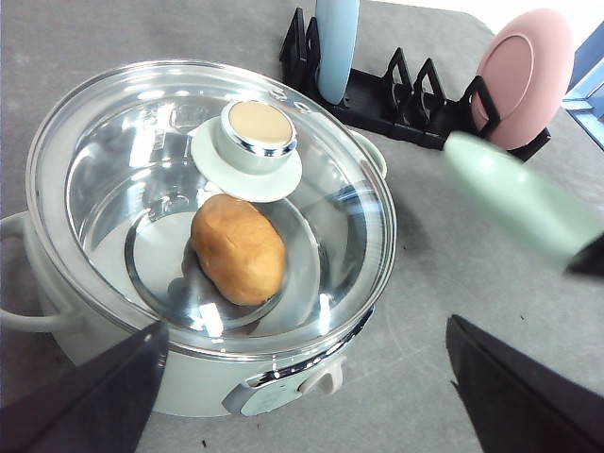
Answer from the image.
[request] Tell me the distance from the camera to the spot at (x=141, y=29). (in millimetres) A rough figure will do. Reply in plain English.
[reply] It's roughly 571 millimeters from the lens.
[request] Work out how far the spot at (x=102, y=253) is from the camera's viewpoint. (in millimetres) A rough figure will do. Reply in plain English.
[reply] Maybe 323 millimeters.
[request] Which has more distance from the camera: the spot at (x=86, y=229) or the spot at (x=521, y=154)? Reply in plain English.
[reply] Farther: the spot at (x=521, y=154)
